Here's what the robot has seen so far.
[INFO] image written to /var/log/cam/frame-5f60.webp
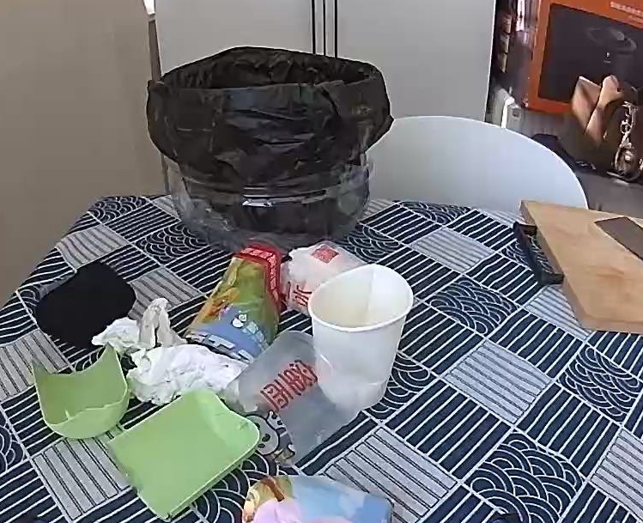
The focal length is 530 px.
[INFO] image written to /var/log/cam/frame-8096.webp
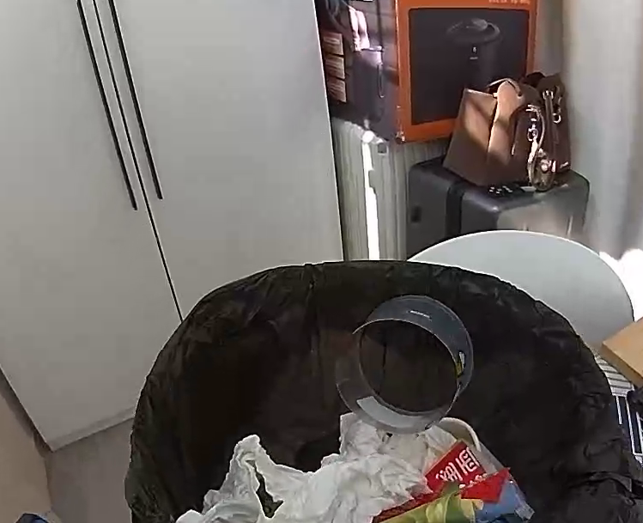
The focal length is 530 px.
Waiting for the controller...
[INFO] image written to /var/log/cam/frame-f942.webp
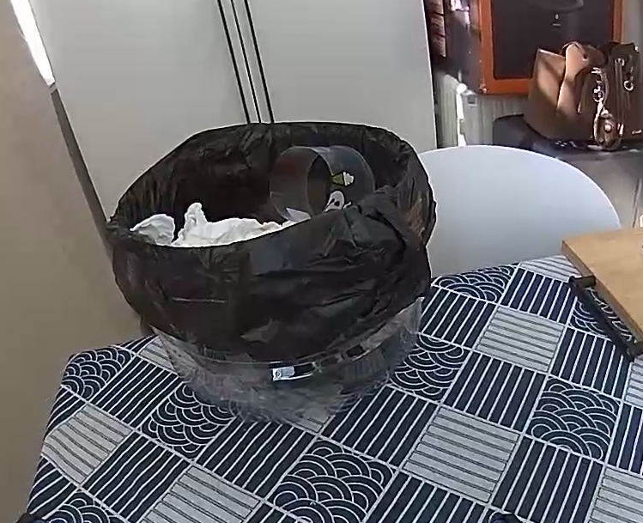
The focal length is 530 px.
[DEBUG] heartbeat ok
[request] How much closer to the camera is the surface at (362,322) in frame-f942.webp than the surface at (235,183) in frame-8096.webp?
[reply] 942 millimeters.
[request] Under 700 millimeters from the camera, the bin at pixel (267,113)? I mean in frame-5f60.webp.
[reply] Yep.
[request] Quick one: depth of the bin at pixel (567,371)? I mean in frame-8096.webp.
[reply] 260 millimeters.
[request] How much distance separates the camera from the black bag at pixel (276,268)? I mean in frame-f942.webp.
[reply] 305 millimeters.
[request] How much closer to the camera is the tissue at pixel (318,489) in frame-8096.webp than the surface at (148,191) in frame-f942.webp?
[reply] 219 millimeters.
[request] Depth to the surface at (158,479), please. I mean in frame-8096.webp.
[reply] 222 millimeters.
